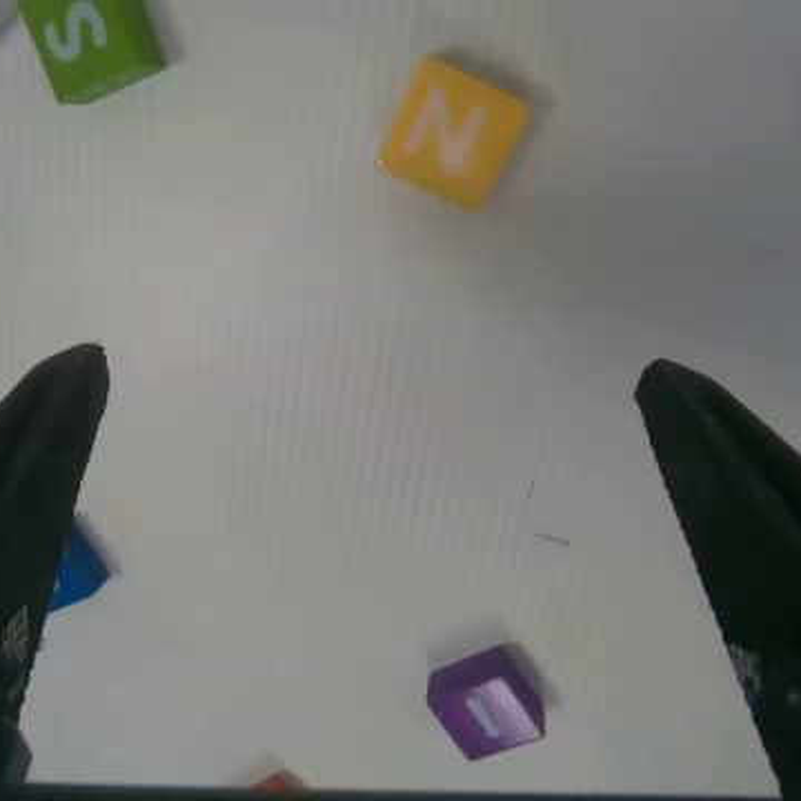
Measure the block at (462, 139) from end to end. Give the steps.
Actual size ≈ 2.9 cm
Edges: (402, 109), (505, 161)
Size in pixels = √((505 - 402)² + (161 - 109)²) = 115 px
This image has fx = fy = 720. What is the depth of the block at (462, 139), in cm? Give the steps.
Depth = focal length × actual size / size in pixels = 720 × 2.9 / 115 = 18.2 cm
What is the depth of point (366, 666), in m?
0.262
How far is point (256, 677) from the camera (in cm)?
27.7
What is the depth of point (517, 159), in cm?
19.1
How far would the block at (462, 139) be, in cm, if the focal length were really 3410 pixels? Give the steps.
Depth = focal length × actual size / size in pixels = 3410 × 2.9 / 115 = 86.0 cm
